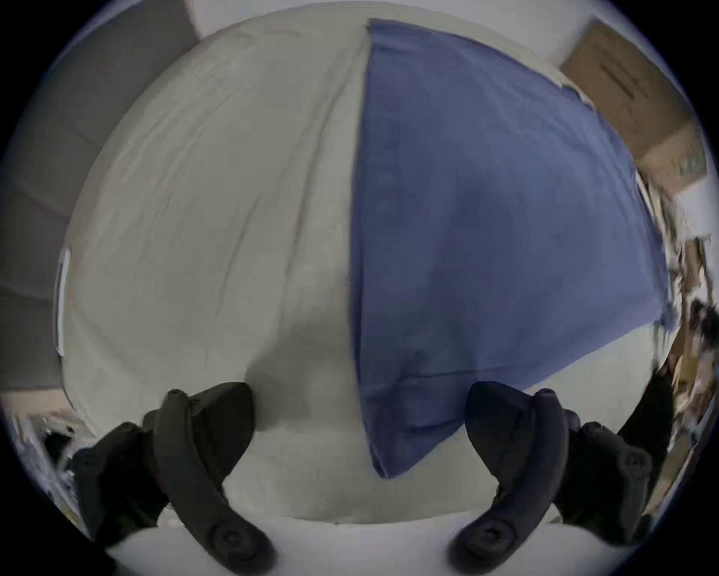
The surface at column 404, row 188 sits 10.6 cm from the camera.
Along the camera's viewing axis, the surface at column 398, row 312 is 9.2 cm out.
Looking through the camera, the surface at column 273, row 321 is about 9.7 cm away.
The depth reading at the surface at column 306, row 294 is 10.0 cm.
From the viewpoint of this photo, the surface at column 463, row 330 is 9.3 cm away.
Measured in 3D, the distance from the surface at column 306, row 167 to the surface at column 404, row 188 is 5.6 cm.
